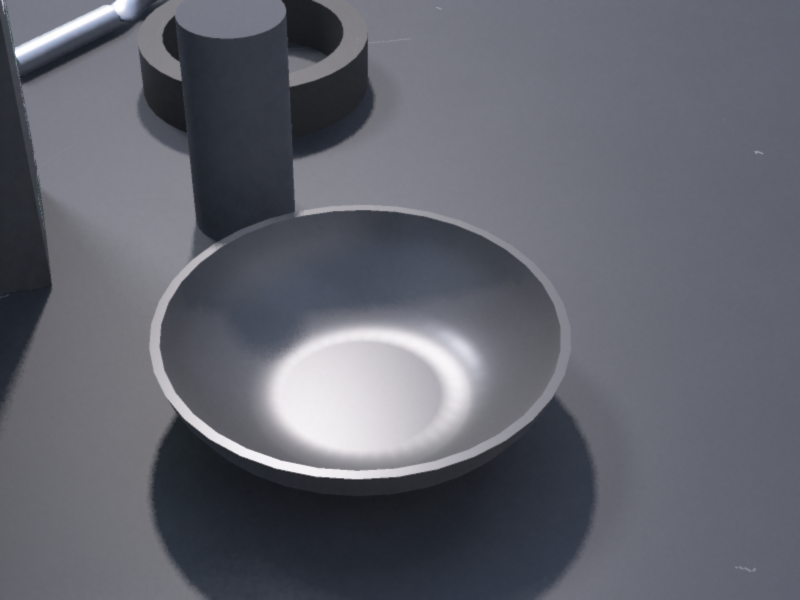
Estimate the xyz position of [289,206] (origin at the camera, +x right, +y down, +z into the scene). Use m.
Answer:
(-0.041, -0.034, 0.498)

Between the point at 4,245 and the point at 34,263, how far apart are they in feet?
0.041

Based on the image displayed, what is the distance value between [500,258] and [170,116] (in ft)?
0.589

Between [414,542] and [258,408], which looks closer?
[414,542]

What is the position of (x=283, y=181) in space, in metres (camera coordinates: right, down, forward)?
(-0.042, -0.043, 0.488)

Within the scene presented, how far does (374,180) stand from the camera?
0.529 metres

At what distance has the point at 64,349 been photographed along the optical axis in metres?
0.449

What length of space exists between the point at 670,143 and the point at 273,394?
0.708 feet

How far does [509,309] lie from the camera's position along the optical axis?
440 millimetres

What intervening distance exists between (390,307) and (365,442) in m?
0.061

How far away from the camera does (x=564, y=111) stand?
0.570 metres

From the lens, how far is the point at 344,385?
431mm

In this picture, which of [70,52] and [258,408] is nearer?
[258,408]

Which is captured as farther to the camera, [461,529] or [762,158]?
[762,158]

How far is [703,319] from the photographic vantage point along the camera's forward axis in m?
0.465

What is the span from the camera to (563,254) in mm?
493

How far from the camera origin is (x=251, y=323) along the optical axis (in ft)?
1.460
